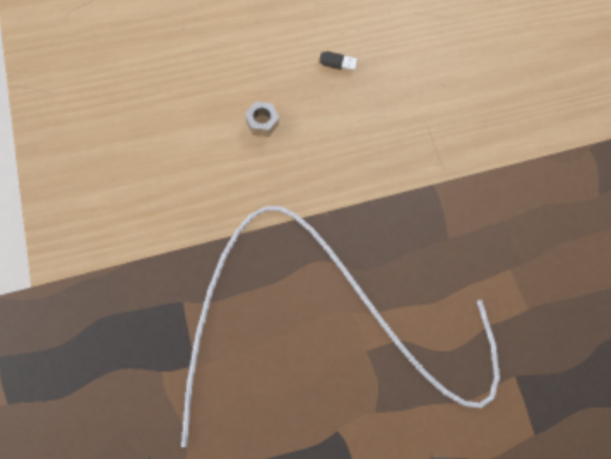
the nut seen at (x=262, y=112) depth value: 45.9 centimeters.
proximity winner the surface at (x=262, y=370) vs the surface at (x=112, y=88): The surface at (x=262, y=370).
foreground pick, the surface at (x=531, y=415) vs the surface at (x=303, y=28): The surface at (x=531, y=415).
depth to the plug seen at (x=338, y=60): 47.8 centimeters.
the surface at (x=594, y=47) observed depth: 51.3 centimeters.
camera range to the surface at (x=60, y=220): 42.2 centimeters.
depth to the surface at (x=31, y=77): 46.1 centimeters.
